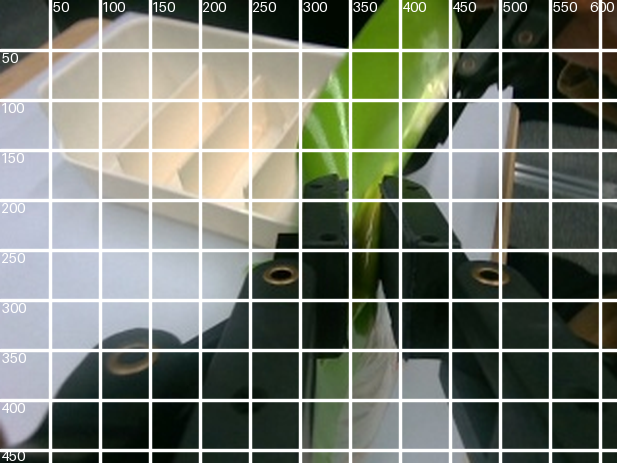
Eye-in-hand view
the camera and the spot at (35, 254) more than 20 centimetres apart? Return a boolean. true
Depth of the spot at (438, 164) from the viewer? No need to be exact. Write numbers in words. thirty-eight centimetres
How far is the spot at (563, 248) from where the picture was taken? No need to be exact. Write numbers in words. one hundred nine centimetres
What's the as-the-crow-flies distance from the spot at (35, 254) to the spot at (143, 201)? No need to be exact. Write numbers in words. nine centimetres
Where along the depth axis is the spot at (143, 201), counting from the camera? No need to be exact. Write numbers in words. thirty-three centimetres
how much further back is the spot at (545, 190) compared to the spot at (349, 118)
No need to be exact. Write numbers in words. one hundred ten centimetres
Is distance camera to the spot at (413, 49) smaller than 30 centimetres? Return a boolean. true
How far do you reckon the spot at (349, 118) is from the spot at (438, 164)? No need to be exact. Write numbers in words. twenty-eight centimetres
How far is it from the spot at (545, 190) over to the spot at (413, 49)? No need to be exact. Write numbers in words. one hundred twenty-eight centimetres
